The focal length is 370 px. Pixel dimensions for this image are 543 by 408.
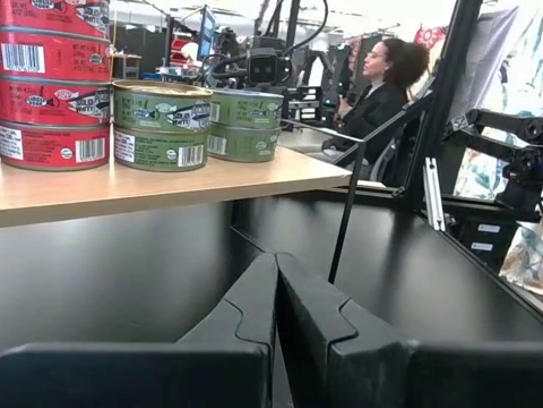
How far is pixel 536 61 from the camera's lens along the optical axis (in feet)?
8.807

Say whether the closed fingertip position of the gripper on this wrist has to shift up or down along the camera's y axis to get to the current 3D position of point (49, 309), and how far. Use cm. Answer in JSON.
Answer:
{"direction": "down", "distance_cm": 7.9}

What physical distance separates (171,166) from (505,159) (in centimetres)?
79.8

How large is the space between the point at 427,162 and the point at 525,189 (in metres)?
0.239

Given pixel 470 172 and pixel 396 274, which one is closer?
pixel 396 274

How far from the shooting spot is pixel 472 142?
880 millimetres

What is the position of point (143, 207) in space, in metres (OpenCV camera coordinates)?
(-0.090, 0.003, 0.251)

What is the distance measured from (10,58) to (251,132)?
0.645ft

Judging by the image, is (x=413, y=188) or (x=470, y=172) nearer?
(x=413, y=188)

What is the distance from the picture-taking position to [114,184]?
26.0 cm

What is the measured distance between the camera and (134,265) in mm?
419

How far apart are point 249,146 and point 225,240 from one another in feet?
0.646

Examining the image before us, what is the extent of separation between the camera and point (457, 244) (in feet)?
2.069

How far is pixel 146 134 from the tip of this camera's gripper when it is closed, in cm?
22.6

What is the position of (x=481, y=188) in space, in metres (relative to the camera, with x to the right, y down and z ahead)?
(1.726, -0.125, 3.149)

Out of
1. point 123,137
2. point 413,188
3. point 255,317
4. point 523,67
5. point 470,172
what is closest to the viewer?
point 255,317

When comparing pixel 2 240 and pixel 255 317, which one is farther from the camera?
pixel 2 240

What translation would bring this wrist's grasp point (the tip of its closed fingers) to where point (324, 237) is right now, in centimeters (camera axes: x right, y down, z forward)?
(7.8, 3.2, 46.8)

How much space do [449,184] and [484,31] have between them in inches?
51.87

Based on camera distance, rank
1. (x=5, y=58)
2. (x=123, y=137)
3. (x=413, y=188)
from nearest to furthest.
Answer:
(x=5, y=58) < (x=123, y=137) < (x=413, y=188)

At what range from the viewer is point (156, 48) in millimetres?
4046

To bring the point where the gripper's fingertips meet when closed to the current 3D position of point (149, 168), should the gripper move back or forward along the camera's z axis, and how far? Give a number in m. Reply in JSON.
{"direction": "forward", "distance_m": 0.192}

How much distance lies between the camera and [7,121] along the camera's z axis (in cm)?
24.9

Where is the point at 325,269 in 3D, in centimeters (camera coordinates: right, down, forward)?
(6.9, 8.5, 48.6)

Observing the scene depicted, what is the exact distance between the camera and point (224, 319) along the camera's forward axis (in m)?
0.065

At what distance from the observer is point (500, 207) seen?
32.44 inches

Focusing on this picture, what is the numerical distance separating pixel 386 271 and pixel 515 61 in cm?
310.7
